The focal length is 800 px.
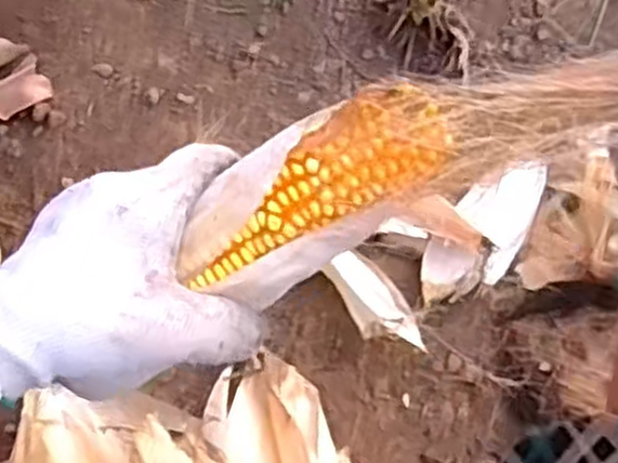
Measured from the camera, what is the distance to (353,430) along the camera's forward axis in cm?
77.4

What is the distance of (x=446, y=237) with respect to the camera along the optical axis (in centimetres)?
83.0

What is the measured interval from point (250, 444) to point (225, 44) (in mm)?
452

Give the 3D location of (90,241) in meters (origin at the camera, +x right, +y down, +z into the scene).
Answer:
(-0.089, 0.004, 0.322)

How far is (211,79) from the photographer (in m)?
0.885

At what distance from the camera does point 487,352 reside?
0.829 m

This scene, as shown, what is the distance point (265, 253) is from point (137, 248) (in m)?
0.055

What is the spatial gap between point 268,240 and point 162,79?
0.569 meters

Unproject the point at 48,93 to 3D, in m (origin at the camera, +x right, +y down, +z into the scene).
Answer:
(-0.285, -0.150, 0.838)

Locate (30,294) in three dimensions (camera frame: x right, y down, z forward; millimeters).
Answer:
(-110, 25, 312)

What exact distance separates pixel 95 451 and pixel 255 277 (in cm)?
39.9

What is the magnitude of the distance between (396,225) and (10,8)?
0.505 m

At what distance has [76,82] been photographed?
0.849 metres

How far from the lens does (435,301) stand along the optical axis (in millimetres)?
827

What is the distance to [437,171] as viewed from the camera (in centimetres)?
33.8

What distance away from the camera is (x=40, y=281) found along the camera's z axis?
31.6cm

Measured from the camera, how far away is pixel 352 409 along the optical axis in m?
0.782
